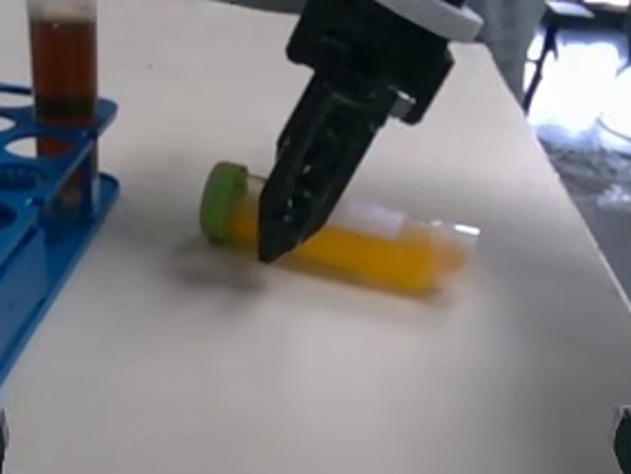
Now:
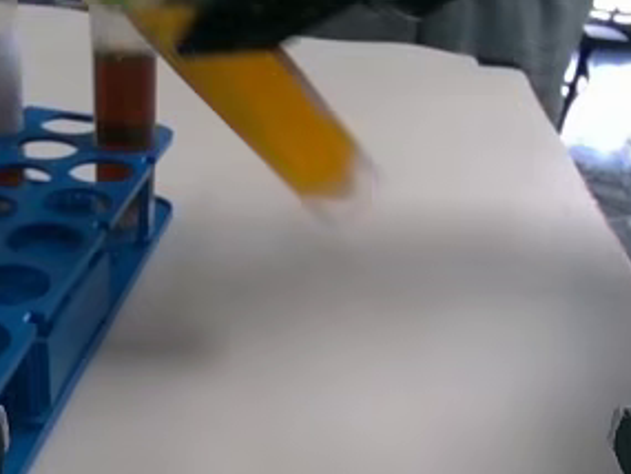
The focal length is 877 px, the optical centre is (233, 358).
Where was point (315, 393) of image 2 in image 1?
[263, 375]
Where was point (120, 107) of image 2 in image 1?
[60, 79]
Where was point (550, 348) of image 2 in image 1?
[508, 326]
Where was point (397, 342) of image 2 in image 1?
[350, 321]
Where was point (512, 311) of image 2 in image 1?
[470, 288]
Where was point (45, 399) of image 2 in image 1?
out of view
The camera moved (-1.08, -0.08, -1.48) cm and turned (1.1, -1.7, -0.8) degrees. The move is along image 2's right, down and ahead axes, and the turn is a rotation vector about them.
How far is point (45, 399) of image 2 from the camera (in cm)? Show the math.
Match in image 1: out of view, so can't triangulate
Estimated depth ≈ 28.3 cm
